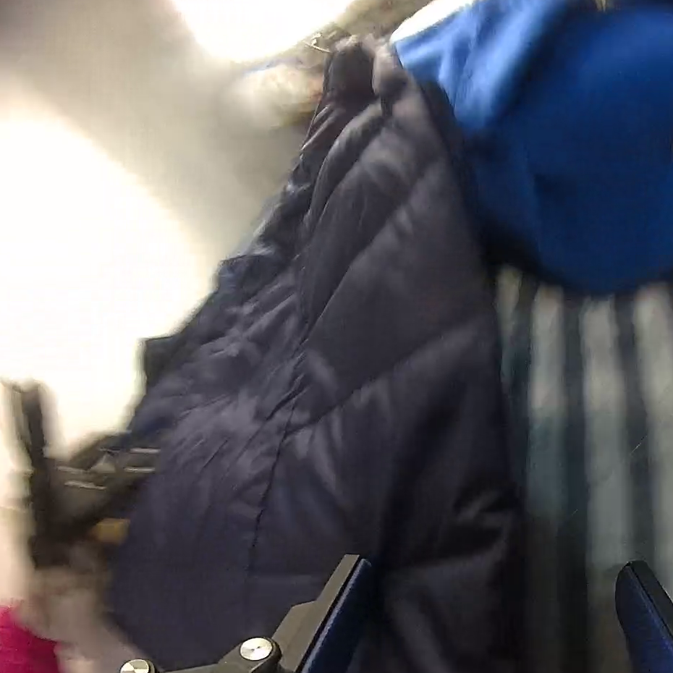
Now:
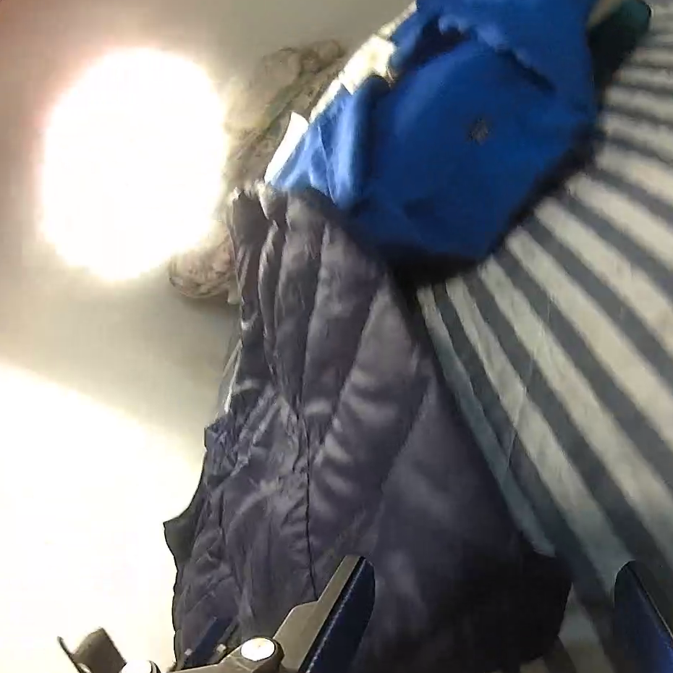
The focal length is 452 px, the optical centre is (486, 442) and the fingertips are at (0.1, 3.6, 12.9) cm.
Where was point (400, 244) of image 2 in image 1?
[510, 224]
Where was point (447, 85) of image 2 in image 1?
out of view
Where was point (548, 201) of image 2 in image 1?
out of view
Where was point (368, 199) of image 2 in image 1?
[499, 139]
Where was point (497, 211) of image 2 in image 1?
[649, 253]
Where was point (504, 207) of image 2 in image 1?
[661, 255]
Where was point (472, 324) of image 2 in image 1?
[544, 375]
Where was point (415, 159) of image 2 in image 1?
[583, 125]
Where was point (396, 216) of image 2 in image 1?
[522, 180]
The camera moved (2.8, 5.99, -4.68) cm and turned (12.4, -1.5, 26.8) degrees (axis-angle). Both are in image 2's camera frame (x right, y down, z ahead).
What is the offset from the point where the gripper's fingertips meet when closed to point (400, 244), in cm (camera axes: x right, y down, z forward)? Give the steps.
Same point in image 1: (510, 224)
Lens distortion: large, but it mostly cancels out here
Without the rotation = (510, 224) rotated by (-12.4, 1.5, -26.8) degrees = (447, 341)
Disparity in y = 341 - 244 = 97 px
Pixels from centre = 341 - 442 = -101 px
Depth = (focal length * move down - pixels from centre * move ahead) / disparity = (452 * 5.99 - (-101) * (-4.68)) / 97 = (2707.48 - 472.68) / 97 = 2234.8 / 97 = 23.0 cm
Right of the camera ~ -4.8 cm
Down from the camera ~ -11.0 cm
Offset = (right, down, depth) - fingertips = (-4.8, -11.0, 23.0) - (0.1, 3.6, 12.9) = (-4.9, -14.6, 10.1) cm
If I closed now, would that point be between the fingertips? no
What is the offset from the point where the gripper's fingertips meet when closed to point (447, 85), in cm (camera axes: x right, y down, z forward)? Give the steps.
Same point in image 1: out of view, so can't triangulate
Depth by eye ~ 17.3 cm
Right of the camera ~ -2.0 cm
Down from the camera ~ -17.9 cm
Offset = (right, down, depth) - fingertips = (-2.0, -17.9, 17.3) - (0.1, 3.6, 12.9) = (-2.1, -21.5, 4.4) cm
If I closed now, would that point be between the fingertips? no
